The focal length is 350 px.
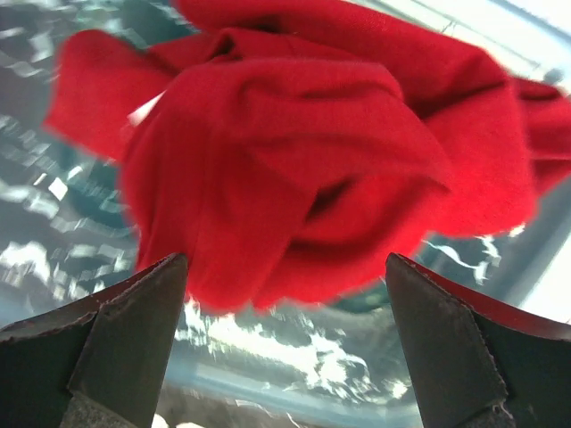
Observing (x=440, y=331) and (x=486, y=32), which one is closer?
(x=440, y=331)

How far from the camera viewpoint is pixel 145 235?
16.6 cm

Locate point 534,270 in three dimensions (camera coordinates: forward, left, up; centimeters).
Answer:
(28.4, -20.2, -4.4)

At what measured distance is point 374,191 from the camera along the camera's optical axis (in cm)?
15.4

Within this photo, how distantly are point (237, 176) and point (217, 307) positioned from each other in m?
0.062

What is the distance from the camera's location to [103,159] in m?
0.250

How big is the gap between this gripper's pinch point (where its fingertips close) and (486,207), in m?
0.107

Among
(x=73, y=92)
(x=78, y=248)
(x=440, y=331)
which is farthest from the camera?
(x=78, y=248)

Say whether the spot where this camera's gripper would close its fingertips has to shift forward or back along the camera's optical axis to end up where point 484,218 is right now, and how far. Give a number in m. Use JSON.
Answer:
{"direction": "forward", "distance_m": 0.031}

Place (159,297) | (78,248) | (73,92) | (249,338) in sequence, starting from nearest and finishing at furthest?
(159,297) < (73,92) < (78,248) < (249,338)

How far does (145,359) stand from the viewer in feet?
0.356

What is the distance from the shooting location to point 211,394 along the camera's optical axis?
0.327 meters

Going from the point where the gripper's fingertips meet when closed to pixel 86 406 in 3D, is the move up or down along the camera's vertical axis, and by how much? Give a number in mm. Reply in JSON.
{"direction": "down", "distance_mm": 23}

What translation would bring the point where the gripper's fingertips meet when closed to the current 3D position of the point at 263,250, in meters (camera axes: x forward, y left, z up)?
(0.003, 0.009, 0.005)

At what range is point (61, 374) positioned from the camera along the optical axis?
0.069 metres

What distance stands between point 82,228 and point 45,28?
0.455ft

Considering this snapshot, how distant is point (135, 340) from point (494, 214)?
17.3 cm

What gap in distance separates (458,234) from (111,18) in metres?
0.247

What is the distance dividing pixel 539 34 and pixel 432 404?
0.242 m

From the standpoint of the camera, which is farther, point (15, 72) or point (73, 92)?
point (15, 72)

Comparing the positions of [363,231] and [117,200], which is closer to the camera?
[363,231]

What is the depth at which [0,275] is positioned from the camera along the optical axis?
0.284 meters

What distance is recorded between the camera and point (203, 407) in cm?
33.2

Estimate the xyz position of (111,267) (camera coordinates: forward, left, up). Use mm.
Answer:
(281, 143, -40)

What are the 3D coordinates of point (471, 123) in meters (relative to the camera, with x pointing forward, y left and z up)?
(0.152, -0.080, 0.042)

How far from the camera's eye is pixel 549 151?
0.558ft

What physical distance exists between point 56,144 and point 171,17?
12.2cm
